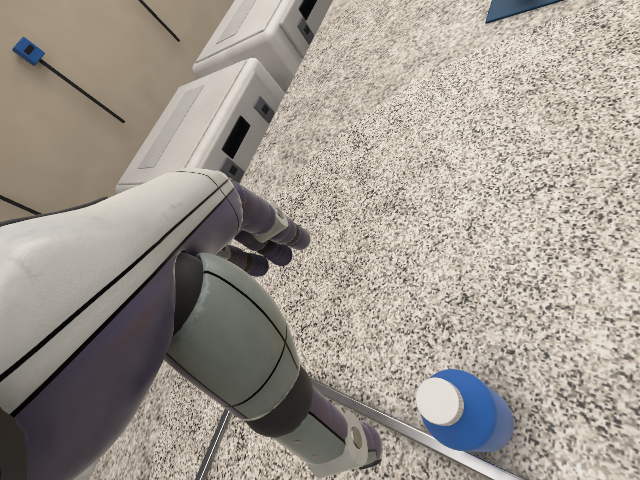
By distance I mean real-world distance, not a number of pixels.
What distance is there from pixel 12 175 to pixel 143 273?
9.237ft

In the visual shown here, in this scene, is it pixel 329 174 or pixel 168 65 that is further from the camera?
pixel 168 65

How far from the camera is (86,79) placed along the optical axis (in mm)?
2348

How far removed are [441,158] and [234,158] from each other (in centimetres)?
96.3

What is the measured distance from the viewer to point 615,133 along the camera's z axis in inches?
22.07

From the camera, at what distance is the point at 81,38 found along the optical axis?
7.566ft

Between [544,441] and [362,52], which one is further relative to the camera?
[362,52]

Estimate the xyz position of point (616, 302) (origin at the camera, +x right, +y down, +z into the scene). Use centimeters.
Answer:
(40.8, 8.6, 45.8)

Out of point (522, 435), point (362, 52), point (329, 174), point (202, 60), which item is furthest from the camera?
point (202, 60)

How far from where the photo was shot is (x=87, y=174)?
240.2cm

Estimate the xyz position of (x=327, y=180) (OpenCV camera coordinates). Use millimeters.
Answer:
(21, -163, 915)

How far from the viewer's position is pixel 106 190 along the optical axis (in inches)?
98.53

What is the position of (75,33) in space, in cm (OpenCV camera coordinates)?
(-167.1, -141.1, 227.8)

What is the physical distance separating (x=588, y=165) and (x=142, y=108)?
9.639ft

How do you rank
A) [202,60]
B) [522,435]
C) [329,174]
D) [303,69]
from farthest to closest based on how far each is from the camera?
[202,60] → [303,69] → [329,174] → [522,435]

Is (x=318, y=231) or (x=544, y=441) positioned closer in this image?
(x=544, y=441)

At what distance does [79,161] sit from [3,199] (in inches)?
19.90

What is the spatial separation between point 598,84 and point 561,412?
0.58 m

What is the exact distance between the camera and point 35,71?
2139mm

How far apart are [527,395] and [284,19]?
5.734ft

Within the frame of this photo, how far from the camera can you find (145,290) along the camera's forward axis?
0.06 metres

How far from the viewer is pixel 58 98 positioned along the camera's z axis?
2.24 metres

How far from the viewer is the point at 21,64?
2086 millimetres
